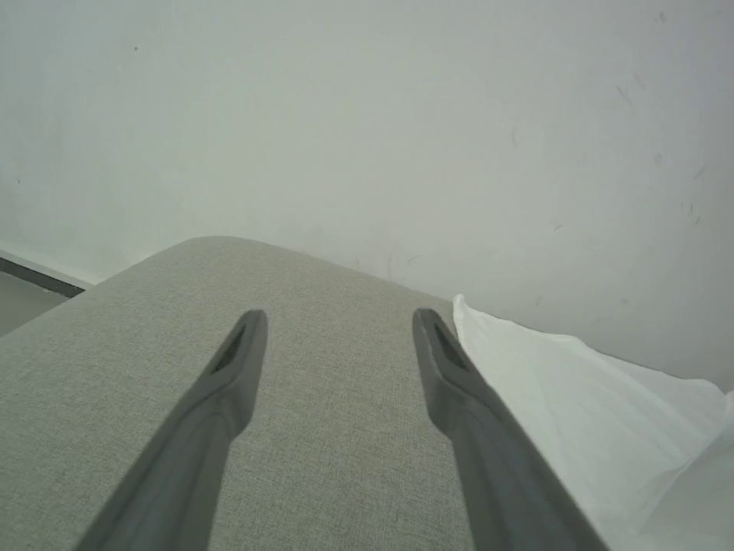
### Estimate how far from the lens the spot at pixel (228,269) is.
Somewhere near 447 mm.

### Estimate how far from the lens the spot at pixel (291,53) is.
Somewhere near 536 mm.

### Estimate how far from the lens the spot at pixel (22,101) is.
Somewhere near 634 mm.

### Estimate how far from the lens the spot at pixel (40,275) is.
Somewhere near 772 mm.

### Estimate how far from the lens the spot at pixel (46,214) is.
Somewhere near 726 mm.

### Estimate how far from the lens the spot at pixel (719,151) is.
Somewhere near 496 mm.

